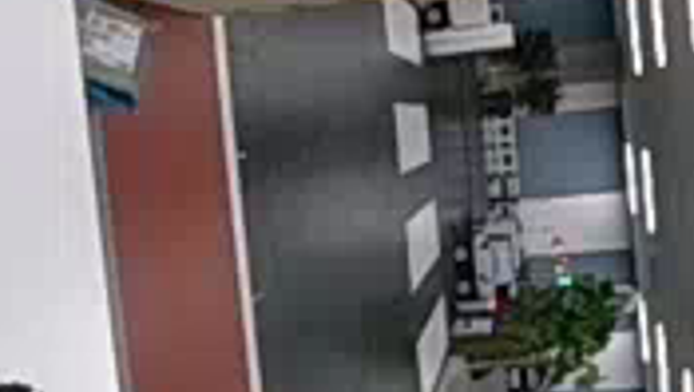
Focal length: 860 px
The spot at (x=17, y=180) is at a depth of 0.38 m.
From the viewpoint of this photo, the spot at (x=128, y=176) is 2.32 m away.
The spot at (x=366, y=239) lies at roughly 5.18 m from the camera.
A straight line from the spot at (x=287, y=275) to the spot at (x=105, y=37) would be 1.87 m long.
The Euclidean distance from the spot at (x=212, y=184) to the spot at (x=343, y=334) measures 1.76 m.
The spot at (x=343, y=334) sits 4.44 m from the camera.
Measured in 3D, the distance from the spot at (x=17, y=180) to the spot at (x=128, y=176) is 1.99 m.
